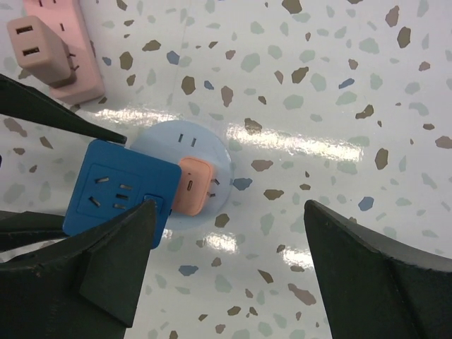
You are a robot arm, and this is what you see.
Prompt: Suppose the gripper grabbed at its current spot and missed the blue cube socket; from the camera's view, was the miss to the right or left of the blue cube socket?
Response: right

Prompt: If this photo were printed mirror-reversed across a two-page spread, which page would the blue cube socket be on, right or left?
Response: right

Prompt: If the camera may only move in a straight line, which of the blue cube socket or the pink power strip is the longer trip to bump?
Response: the pink power strip

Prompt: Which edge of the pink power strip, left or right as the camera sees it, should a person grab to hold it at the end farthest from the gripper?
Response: left

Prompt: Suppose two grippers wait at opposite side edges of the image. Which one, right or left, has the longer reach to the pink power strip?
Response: right

